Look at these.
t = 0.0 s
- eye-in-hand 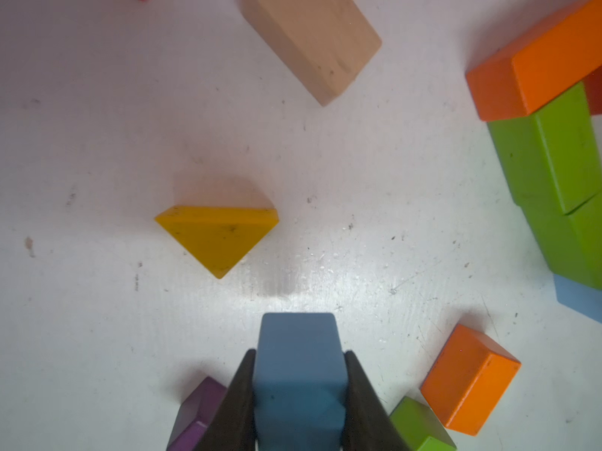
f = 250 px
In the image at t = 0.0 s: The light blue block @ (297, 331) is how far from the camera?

~9.4 cm

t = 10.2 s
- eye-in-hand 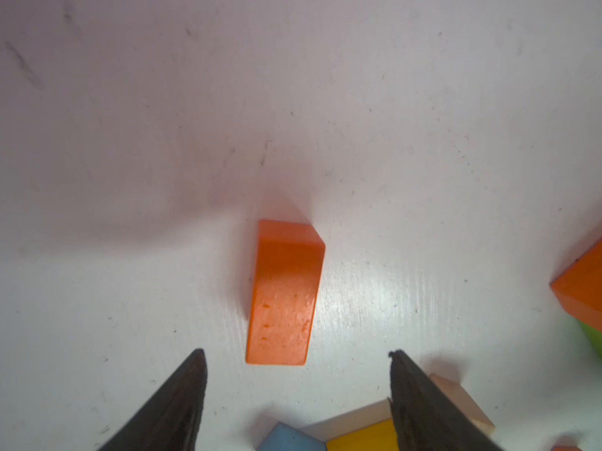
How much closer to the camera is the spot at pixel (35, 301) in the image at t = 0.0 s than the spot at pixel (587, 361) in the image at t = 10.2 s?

6.3 cm

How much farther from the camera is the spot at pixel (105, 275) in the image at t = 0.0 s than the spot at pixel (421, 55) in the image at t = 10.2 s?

2.1 cm

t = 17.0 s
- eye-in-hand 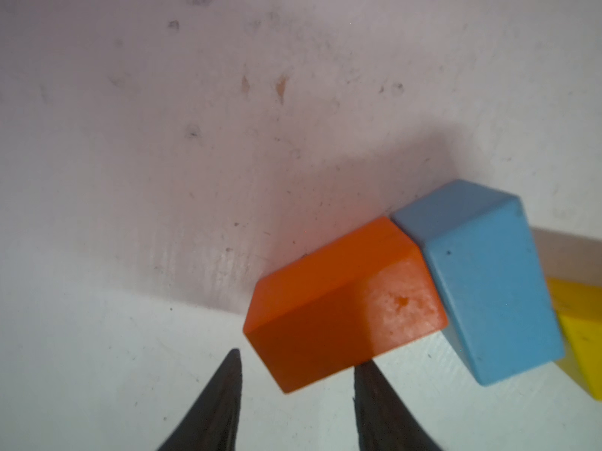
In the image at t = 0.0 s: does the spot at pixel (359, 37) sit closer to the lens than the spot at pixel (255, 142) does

Yes

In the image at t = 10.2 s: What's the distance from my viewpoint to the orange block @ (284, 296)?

~11.7 cm

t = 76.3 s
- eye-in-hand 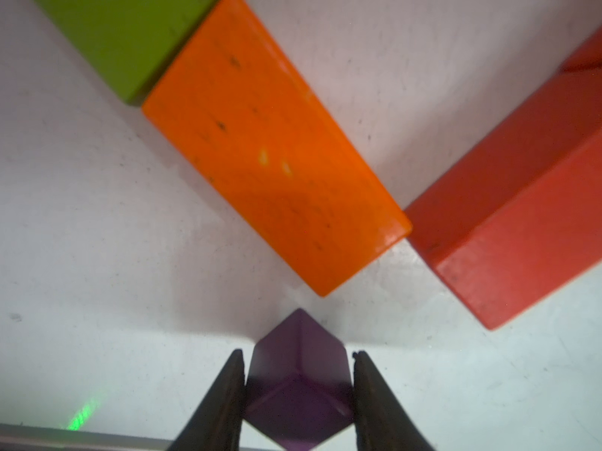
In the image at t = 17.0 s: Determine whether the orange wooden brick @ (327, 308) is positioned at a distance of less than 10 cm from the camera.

Yes

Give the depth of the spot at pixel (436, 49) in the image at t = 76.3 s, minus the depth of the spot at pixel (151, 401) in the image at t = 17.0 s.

-5.9 cm

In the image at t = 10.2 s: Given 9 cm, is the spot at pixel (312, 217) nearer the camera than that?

No

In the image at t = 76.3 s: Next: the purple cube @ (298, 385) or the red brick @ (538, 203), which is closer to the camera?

The red brick

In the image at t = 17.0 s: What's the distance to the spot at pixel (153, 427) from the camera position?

~13.6 cm

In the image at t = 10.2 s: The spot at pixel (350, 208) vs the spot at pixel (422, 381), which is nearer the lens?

The spot at pixel (422, 381)

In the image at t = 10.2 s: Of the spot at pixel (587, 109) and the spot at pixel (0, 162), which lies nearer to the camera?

The spot at pixel (0, 162)

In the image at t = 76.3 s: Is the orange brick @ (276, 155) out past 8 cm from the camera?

No

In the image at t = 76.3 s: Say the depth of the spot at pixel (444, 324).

~10.8 cm

